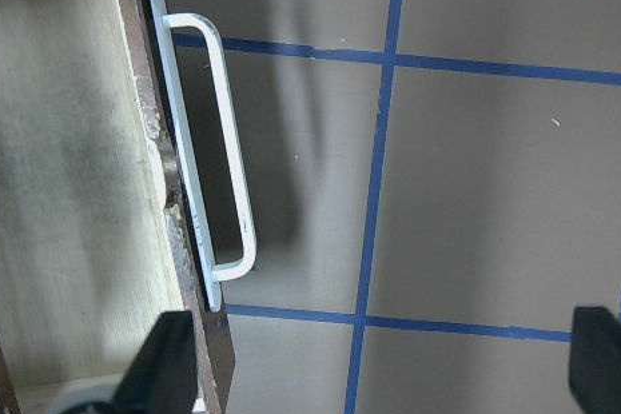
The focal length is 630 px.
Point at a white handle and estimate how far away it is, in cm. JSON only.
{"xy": [163, 23], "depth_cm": 35.8}
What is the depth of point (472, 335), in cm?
57.2
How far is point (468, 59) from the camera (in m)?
0.518
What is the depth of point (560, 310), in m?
0.568
